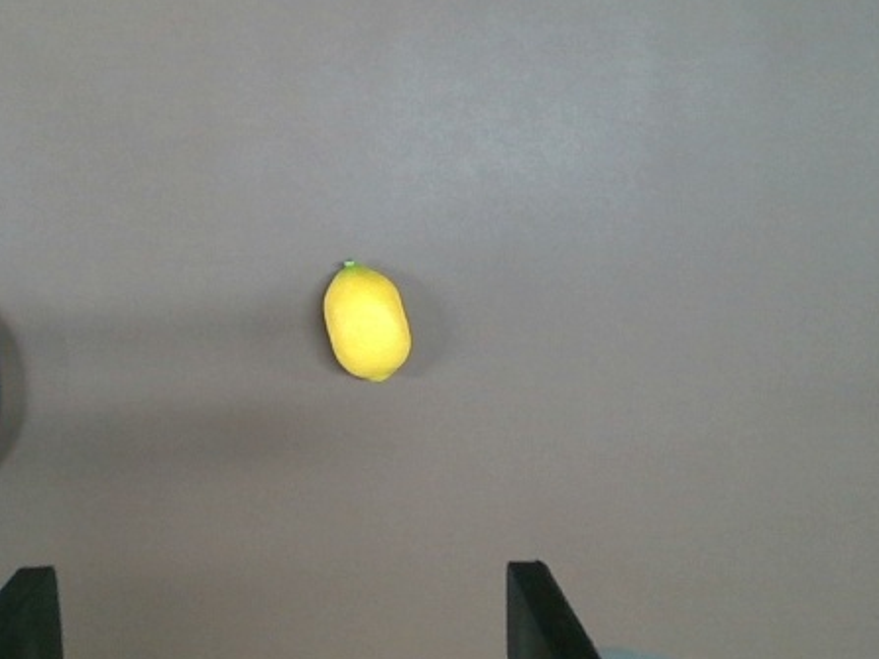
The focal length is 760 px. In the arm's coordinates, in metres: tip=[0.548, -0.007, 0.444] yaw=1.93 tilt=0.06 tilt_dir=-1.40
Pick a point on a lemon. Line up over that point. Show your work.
Lemon: at (362, 307)
Where the gripper would land: (348, 323)
Error right in the picture ≈ 0.011 m
Error up in the picture ≈ 0.011 m
Picture right, in the arm's axes = (cos(yaw), sin(yaw)) = (cos(1.93), sin(1.93)) = (-0.352, 0.936)
Picture up, in the arm's axes = (-sin(yaw), cos(yaw)) = (-0.936, -0.352)
Move = error right × picture right + error up × picture up = 0.011 × (-0.352, 0.936) + 0.011 × (-0.936, -0.352) = (-0.014, 0.006) m
New position = tip + move = (0.548, -0.007) + (-0.014, 0.006) = (0.534, -0.001) m
Distance to move = √((-0.014)² + 0.006²) = 0.015 m
Lined up already (within 0.02 m)? 0.015 < 0.02, so yes
